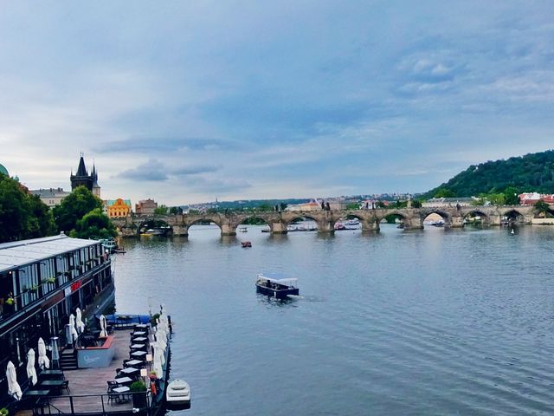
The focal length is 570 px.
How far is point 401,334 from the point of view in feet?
132

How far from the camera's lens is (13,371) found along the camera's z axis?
878 inches

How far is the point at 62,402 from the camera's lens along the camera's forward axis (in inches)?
934

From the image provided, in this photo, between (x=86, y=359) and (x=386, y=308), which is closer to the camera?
(x=86, y=359)

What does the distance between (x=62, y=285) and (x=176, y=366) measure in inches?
336

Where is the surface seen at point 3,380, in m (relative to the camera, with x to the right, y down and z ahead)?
(-11.19, 7.02, 23.25)

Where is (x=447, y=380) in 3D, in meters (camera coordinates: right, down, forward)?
(9.35, 9.40, 31.16)

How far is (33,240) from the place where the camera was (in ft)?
141

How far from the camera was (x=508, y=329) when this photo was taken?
135 feet

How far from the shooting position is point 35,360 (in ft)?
86.6

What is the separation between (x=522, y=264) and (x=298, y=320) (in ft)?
138

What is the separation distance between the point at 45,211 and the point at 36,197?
4188 millimetres

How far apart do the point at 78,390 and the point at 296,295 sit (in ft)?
113

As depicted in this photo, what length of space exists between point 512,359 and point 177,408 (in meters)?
20.0

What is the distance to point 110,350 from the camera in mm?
30344

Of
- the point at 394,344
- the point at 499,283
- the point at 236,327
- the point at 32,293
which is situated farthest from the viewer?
the point at 499,283

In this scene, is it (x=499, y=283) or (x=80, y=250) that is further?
(x=499, y=283)

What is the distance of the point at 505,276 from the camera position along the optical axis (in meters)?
66.6

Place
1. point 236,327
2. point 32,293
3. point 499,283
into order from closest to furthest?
point 32,293 < point 236,327 < point 499,283

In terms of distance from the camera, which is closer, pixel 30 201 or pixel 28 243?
pixel 28 243

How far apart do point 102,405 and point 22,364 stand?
4963 millimetres

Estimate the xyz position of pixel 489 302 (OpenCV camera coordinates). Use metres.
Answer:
(19.19, 8.48, 51.41)

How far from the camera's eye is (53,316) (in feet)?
105
